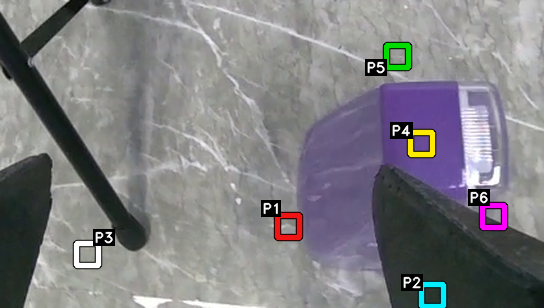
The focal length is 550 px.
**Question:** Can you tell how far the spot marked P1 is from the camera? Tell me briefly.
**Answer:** The depth is 374 millimeters.

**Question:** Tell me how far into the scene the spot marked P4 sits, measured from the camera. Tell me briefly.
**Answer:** About 177 millimeters.

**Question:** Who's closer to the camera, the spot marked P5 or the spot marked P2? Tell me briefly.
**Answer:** It looks like the spot marked P2 is nearer.

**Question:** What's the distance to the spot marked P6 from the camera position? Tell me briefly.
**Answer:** About 359 millimeters.

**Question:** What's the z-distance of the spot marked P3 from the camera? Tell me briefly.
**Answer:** Around 388 millimeters.

